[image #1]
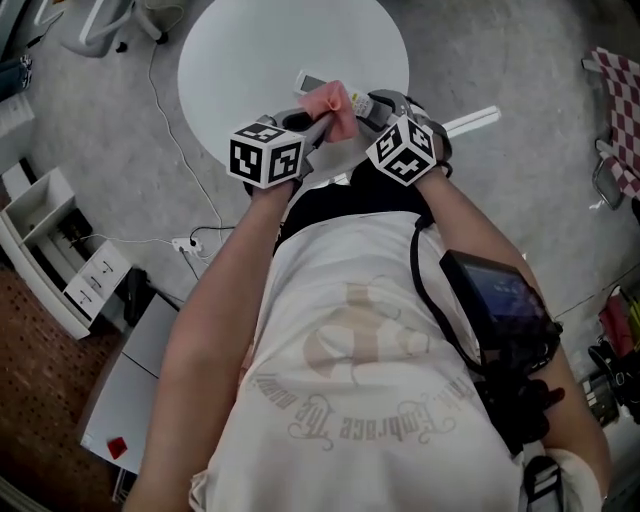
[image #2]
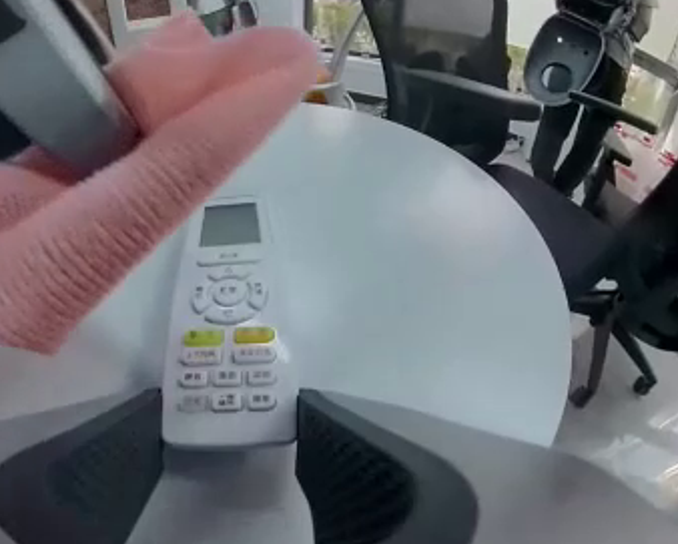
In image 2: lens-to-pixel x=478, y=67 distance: 0.748 meters.
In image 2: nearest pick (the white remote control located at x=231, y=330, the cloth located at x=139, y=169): The cloth.
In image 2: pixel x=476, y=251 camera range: 0.212 meters.
